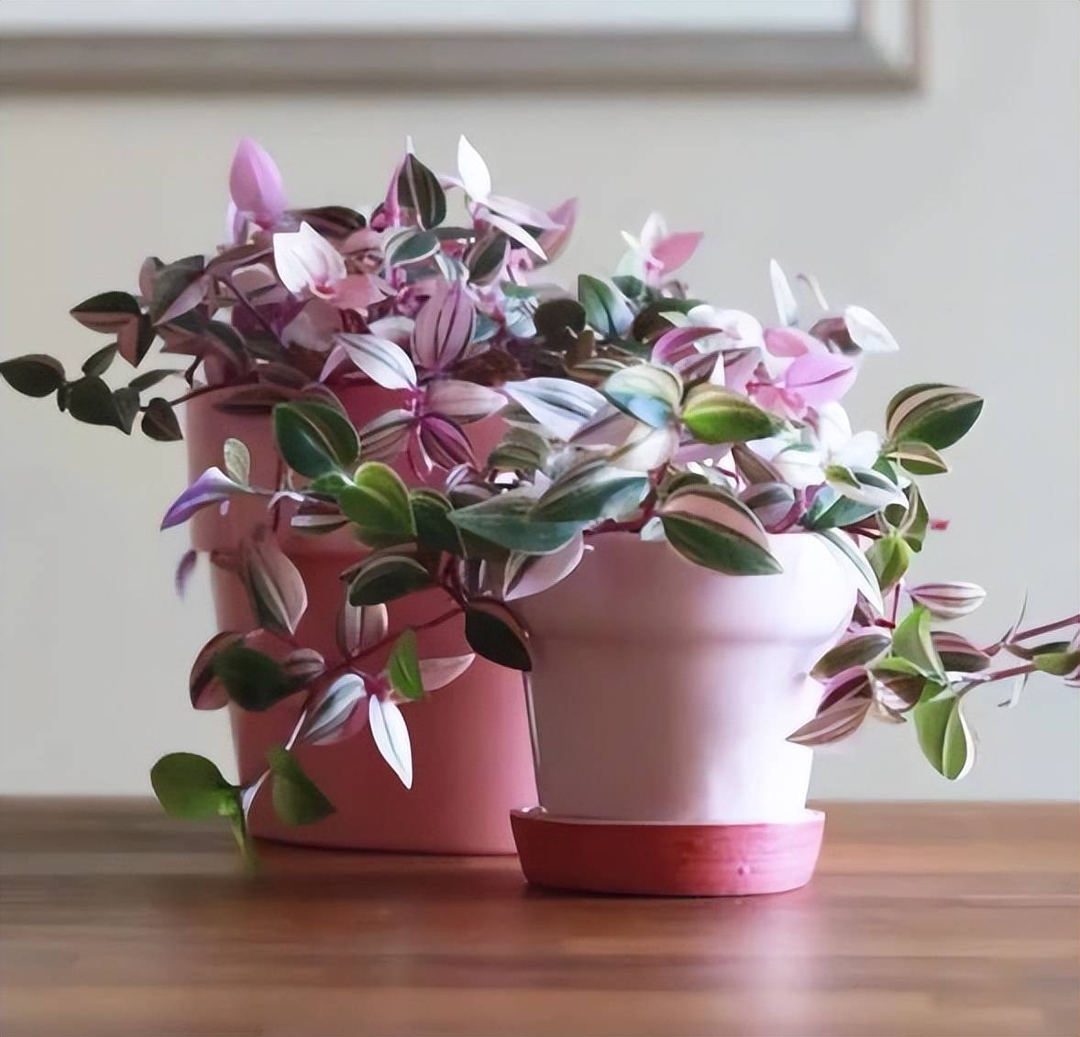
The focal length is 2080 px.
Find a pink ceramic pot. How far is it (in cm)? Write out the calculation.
Position in the image: (440, 726)
Edge pixels: (210, 396), (466, 853)
Apparent span = √((466 − 210)² + (853 − 396)²) = 524 px
True span ≈ 20.7 cm
Distance = focal length × true span / apparent span = 2080 × 20.7 / 524 = 82.2 cm
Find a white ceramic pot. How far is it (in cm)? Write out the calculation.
Position in the image: (679, 682)
Edge pixels: (534, 750), (854, 598)
Apparent span = √((854 − 534)² + (750 − 598)²) = 354 px
True span ≈ 12.3 cm
Distance = focal length × true span / apparent span = 2080 × 12.3 / 354 = 72.3 cm
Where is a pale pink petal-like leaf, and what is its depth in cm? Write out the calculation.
Position in the image: (273, 583)
Edge pixels: (255, 531), (291, 634)
Apparent span = √((291 − 255)² + (634 − 531)²) = 109 px
True span ≈ 3.9 cm
Distance = focal length × true span / apparent span = 2080 × 3.9 / 109 = 74.4 cm
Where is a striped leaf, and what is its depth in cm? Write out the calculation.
Position in the image: (717, 532)
Edge pixels: (666, 499), (780, 571)
Apparent span = √((780 − 666)² + (571 − 499)²) = 135 px
True span ≈ 4.4 cm
Distance = focal length × true span / apparent span = 2080 × 4.4 / 135 = 67.8 cm
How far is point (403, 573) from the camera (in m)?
0.718
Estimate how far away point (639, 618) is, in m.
0.718
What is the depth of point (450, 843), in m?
0.819
